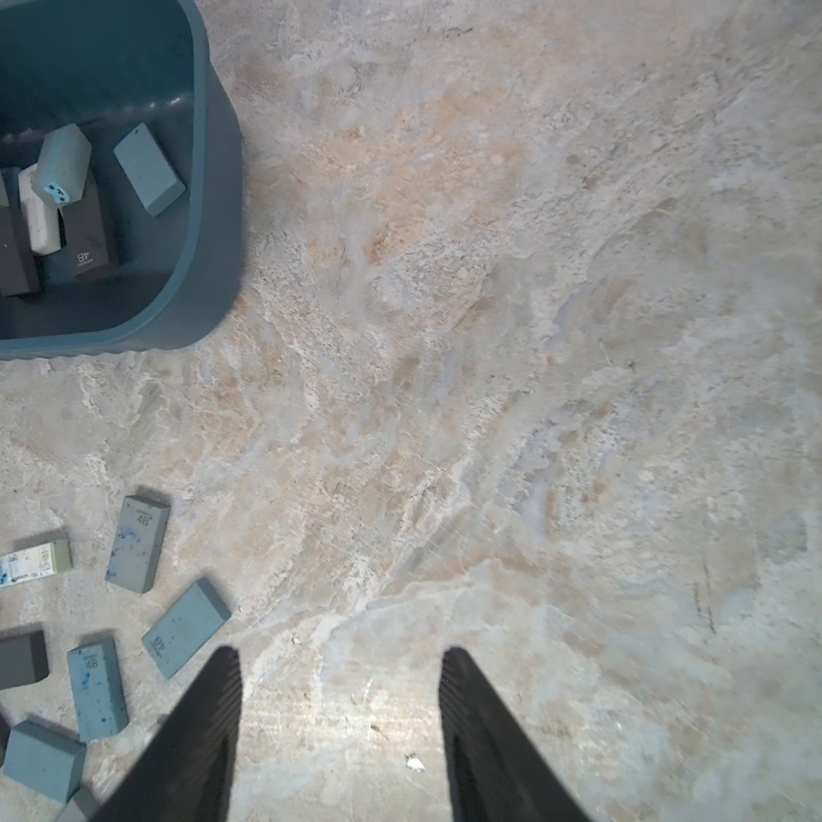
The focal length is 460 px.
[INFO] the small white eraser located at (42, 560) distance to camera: 26.0 centimeters.
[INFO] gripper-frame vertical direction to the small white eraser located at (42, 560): Down.
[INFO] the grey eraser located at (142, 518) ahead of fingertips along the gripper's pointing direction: 13.5 centimeters.
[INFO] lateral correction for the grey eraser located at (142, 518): Left.
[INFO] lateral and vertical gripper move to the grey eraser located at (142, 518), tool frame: 11.0 centimeters left / 7.1 centimeters down.
